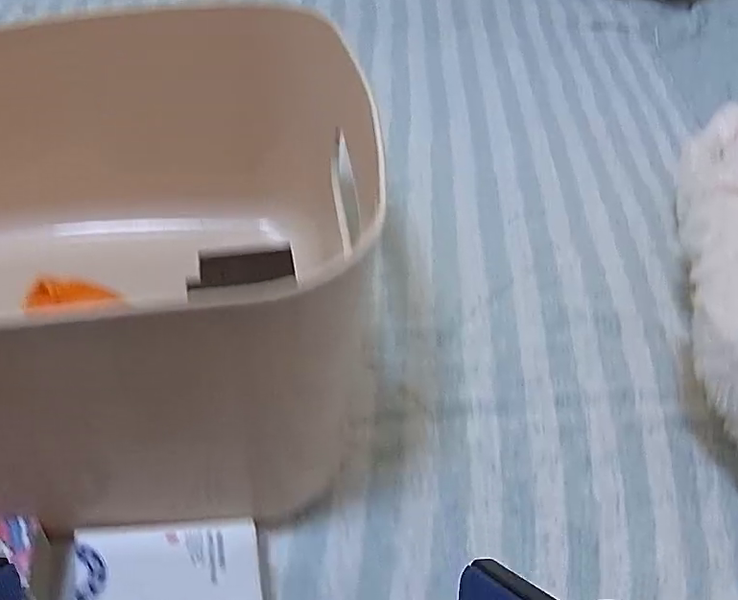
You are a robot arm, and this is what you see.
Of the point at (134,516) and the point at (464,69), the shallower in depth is the point at (134,516).
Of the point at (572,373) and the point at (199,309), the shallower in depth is the point at (199,309).
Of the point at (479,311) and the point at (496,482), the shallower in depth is the point at (496,482).
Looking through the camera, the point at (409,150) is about 40 cm away.
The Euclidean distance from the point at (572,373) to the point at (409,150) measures 17 cm.
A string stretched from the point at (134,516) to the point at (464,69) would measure 38 cm.
